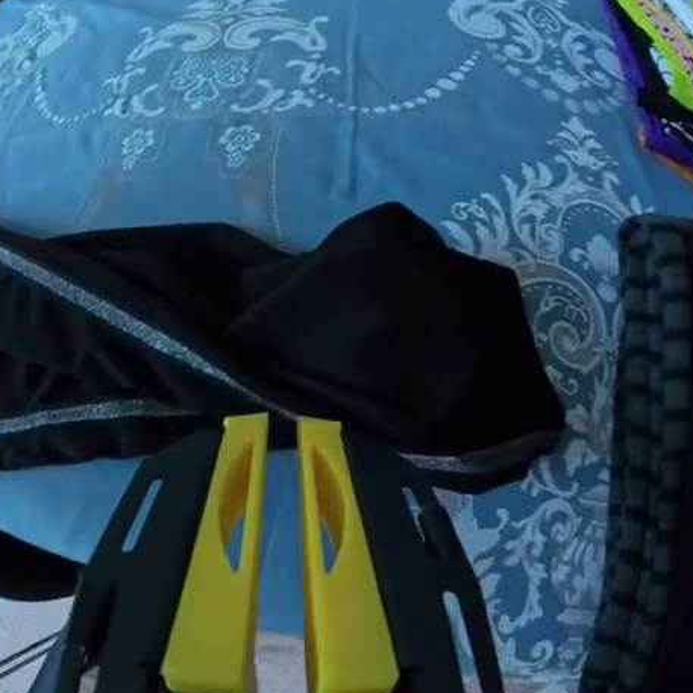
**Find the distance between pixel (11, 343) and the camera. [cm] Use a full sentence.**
Pixel (11, 343) is at a depth of 40.1 centimetres.

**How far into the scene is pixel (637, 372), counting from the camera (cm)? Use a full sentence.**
The distance from the camera to pixel (637, 372) is 35.8 centimetres.

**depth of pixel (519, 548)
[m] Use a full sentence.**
Pixel (519, 548) appears at a camera distance of 0.359 metres.

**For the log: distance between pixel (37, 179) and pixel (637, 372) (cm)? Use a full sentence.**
Going straight from pixel (37, 179) to pixel (637, 372) covers 78.7 centimetres.

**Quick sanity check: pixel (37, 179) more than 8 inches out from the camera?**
yep

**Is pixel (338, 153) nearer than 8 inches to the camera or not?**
nope

